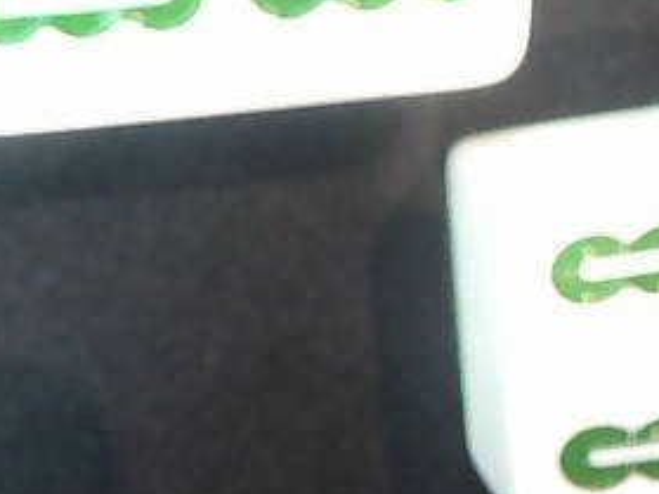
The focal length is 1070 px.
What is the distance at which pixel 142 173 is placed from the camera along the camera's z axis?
3.93 inches

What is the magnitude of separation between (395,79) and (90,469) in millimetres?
50

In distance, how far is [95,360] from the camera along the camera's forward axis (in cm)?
10.3

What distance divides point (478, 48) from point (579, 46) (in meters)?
0.020

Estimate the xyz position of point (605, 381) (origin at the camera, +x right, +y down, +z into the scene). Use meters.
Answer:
(0.023, 0.011, 0.093)

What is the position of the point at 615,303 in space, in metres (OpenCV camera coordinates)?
(0.023, 0.005, 0.091)

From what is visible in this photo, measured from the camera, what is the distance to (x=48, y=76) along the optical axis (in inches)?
3.19

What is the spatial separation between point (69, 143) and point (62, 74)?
0.018 meters

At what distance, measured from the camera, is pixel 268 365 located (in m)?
0.106

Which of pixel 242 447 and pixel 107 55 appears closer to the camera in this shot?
pixel 107 55

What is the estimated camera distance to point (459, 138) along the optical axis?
0.103 meters

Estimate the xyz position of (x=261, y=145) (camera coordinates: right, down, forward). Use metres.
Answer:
(-0.006, -0.009, 0.100)

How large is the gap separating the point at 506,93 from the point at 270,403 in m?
0.037

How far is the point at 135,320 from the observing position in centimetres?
10.3

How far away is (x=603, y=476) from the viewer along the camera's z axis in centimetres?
9.5

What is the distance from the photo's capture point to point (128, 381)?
4.10 inches

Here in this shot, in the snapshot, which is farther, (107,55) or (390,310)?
(390,310)

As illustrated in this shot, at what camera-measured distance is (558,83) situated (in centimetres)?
10.3

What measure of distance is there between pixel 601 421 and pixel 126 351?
44 mm
